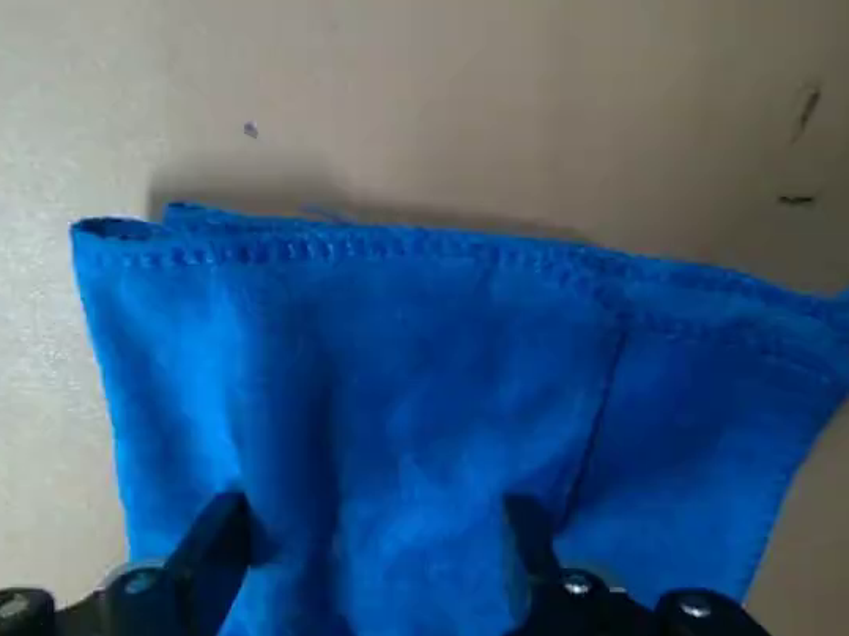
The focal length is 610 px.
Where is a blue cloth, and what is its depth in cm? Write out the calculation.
Position in the image: (381, 380)
Opposite edges: (116, 443), (822, 429)
Span in pixels = √((822 − 116)² + (443 − 429)²) = 706 px
True span ≈ 16.8 cm
Depth = focal length × true span / span in pixels = 610 × 16.8 / 706 = 14.5 cm
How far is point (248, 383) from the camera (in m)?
0.13
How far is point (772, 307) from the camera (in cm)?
13.6
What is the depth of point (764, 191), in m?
0.13
